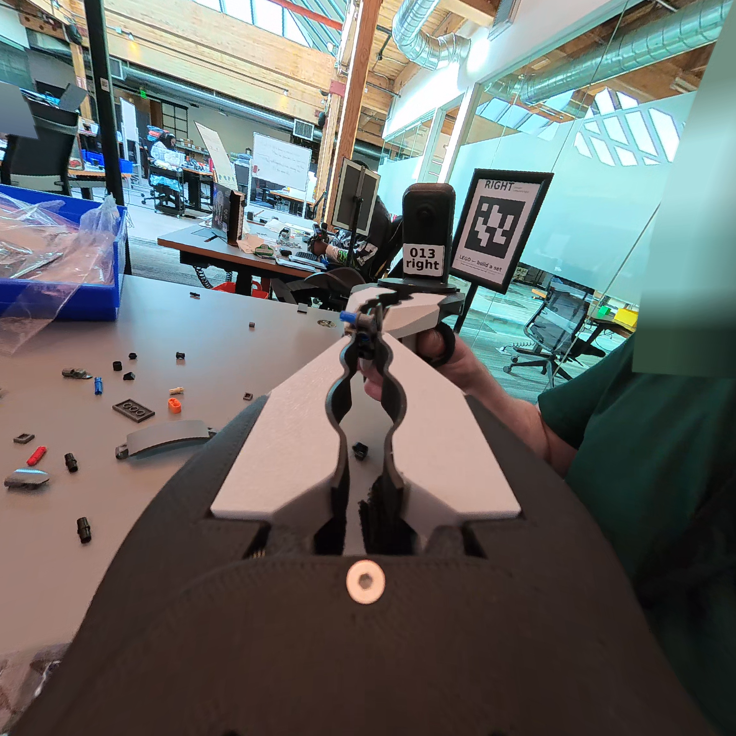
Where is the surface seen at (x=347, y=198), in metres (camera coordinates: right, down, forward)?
(-0.107, -0.870, 1.587)

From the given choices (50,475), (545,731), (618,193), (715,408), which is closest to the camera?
(545,731)

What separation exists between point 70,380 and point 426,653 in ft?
1.289

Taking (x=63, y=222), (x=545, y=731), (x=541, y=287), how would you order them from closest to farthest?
1. (x=545, y=731)
2. (x=63, y=222)
3. (x=541, y=287)

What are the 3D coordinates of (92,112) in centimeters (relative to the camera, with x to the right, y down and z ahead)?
(-362.4, -336.7, 406.9)

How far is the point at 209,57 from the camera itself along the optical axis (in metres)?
4.776

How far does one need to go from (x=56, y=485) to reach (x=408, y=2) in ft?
14.482

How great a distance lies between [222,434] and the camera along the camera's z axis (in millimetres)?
81

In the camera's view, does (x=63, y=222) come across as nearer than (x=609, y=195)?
Yes

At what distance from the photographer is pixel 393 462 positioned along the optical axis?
0.074m

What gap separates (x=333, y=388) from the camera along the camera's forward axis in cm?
9.8

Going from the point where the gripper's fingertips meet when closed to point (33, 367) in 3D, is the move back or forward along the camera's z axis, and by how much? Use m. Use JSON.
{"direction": "forward", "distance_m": 0.150}

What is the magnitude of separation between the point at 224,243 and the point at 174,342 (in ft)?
4.935

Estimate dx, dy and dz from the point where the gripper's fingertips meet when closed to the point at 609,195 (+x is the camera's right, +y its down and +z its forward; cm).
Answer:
(147.8, -104.0, 173.6)

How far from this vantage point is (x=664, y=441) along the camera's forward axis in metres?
0.291

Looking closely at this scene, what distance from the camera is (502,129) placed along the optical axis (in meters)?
2.948

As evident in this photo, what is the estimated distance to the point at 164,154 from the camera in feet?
15.935

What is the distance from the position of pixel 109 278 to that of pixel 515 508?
20.11 inches

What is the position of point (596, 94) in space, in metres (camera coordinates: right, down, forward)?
(1.630, -1.953, 2.205)

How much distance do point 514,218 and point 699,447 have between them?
0.787 meters

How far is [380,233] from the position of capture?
186.0cm

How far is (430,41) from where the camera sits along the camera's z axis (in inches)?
140.33

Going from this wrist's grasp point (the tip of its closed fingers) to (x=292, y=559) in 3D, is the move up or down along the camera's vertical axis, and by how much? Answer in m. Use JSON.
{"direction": "down", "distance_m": 0.048}

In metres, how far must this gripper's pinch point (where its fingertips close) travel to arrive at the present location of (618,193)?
2.471

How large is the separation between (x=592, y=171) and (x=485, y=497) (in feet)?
8.961

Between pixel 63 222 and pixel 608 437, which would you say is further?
pixel 63 222

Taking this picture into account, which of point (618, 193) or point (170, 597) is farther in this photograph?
point (618, 193)
